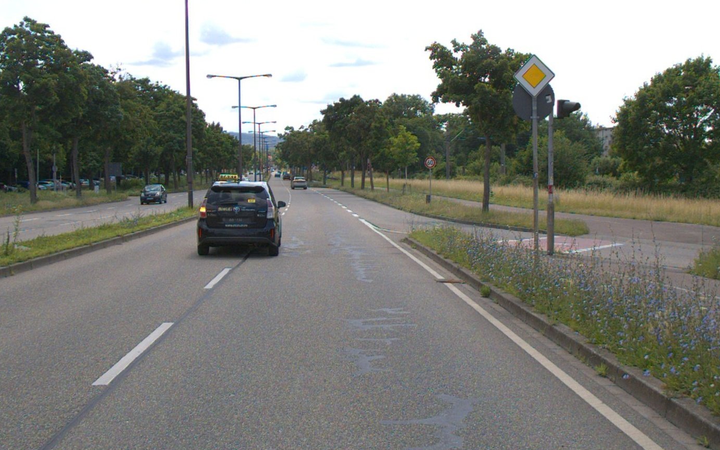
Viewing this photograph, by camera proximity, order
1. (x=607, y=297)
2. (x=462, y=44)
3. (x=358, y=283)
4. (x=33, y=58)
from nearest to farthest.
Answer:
1. (x=607, y=297)
2. (x=358, y=283)
3. (x=462, y=44)
4. (x=33, y=58)

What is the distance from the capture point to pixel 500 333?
9.06m

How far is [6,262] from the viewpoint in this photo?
14081mm

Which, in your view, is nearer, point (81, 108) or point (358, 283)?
point (358, 283)

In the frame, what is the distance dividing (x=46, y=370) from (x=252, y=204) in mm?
10036

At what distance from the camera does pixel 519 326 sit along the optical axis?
9.59 m

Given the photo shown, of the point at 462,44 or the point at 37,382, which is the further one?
the point at 462,44

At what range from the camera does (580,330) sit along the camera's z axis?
853cm

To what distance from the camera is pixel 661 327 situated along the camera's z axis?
247 inches

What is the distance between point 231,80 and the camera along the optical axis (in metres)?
72.2

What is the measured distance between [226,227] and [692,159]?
61.6 m

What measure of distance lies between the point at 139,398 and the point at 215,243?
1073 cm

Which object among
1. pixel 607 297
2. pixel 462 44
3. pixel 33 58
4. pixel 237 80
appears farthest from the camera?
pixel 237 80

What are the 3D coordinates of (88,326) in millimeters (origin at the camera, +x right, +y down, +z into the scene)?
(-2942, 1050, 9133)

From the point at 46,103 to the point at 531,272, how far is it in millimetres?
53742

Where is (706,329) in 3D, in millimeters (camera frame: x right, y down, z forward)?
(2319, 662, 5734)

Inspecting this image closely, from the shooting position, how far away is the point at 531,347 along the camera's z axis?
8.36 meters

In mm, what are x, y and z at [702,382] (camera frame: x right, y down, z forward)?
(2347, 1029, 5878)

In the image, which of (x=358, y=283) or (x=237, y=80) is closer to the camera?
(x=358, y=283)

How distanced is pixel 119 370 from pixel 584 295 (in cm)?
440

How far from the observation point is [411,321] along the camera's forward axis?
9.87 meters

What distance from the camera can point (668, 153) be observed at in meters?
66.7

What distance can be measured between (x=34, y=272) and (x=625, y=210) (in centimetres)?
3138
